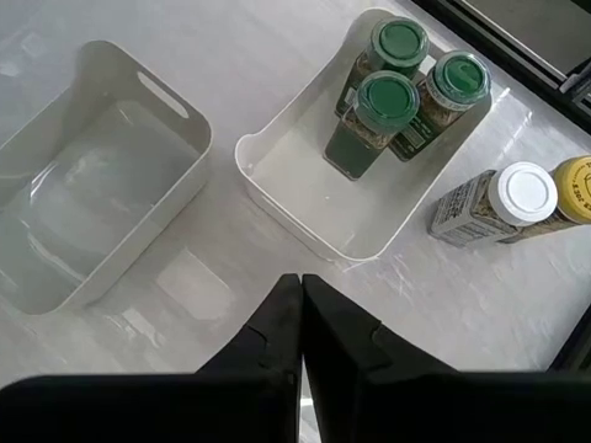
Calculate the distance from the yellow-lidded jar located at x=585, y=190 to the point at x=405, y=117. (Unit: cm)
14 centimeters

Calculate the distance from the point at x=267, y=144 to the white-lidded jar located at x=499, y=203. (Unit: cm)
19 centimeters

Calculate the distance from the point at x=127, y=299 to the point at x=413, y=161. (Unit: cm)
29 centimeters

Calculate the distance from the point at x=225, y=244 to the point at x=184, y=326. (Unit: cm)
8 centimeters

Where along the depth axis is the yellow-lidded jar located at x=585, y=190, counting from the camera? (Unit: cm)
30 centimeters

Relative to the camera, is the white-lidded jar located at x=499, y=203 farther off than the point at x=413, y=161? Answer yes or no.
no

